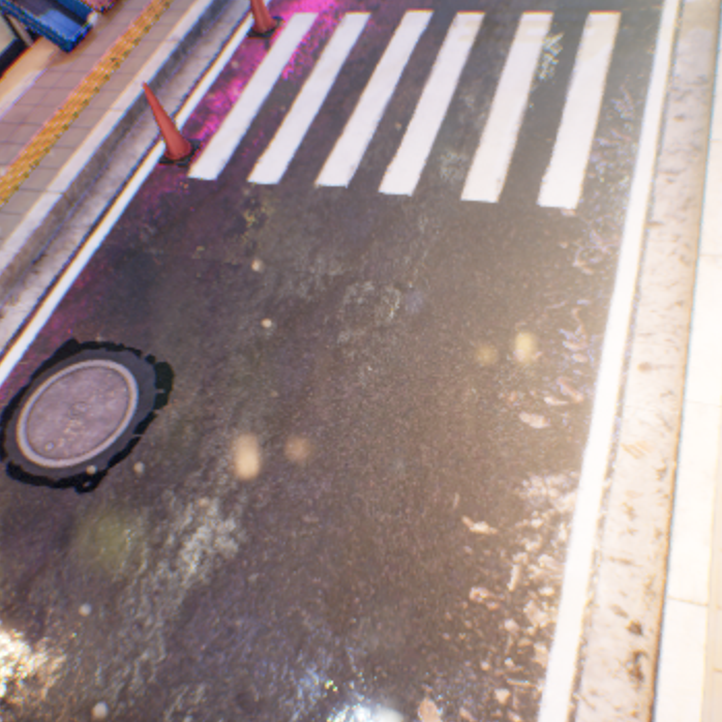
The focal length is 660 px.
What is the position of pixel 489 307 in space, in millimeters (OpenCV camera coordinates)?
(1085, -435, 5484)

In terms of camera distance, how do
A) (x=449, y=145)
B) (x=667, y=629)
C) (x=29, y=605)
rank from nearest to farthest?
(x=667, y=629) → (x=29, y=605) → (x=449, y=145)

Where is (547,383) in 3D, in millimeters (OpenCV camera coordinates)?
(1428, 183, 4941)

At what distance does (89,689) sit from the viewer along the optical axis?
4340mm

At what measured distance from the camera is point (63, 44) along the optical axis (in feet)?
29.2

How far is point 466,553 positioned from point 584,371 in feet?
5.52

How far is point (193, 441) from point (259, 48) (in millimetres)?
5609

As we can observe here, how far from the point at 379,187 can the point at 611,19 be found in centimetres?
350

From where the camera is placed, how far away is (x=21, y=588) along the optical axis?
489 centimetres

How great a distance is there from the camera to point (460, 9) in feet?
27.0

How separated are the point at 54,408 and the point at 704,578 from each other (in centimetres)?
516

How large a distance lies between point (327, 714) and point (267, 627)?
0.69 m

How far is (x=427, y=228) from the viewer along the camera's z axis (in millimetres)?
6170

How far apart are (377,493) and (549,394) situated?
148 centimetres

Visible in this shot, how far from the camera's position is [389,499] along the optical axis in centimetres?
466

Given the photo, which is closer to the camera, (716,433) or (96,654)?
(716,433)

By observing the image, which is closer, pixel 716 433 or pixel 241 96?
pixel 716 433

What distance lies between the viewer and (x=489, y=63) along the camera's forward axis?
7.48m

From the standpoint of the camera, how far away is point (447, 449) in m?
4.79

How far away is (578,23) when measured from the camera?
24.9 ft

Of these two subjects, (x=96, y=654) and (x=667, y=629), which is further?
(x=96, y=654)

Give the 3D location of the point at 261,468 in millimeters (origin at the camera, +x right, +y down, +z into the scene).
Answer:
(-736, 828, 5042)

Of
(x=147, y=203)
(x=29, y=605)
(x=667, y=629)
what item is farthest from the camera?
(x=147, y=203)
